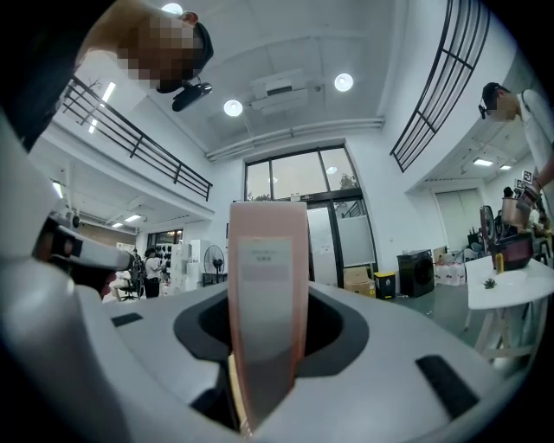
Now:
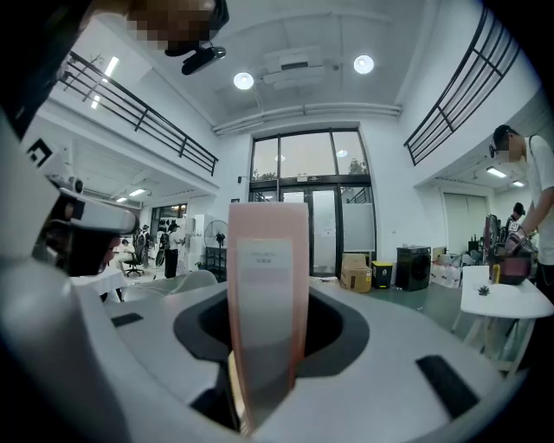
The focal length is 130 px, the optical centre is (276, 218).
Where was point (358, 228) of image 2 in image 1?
[356, 242]
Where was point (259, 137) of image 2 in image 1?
[251, 161]
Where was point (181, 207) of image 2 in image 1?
[177, 232]
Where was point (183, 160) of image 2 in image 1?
[177, 186]
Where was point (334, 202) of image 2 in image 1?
[329, 218]
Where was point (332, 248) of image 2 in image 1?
[332, 265]
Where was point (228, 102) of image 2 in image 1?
[219, 129]
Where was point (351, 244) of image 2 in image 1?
[350, 258]
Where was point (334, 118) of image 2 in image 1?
[321, 137]
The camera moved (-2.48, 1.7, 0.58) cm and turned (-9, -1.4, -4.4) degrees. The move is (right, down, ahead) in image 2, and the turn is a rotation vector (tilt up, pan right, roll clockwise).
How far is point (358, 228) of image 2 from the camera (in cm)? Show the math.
Same point in image 1: (356, 242)
Lens distortion: too large to triangulate
Estimated depth ≈ 286.6 cm
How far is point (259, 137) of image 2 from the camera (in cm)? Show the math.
Same point in image 1: (251, 161)
Lens distortion: too large to triangulate
Estimated depth ≈ 396.3 cm
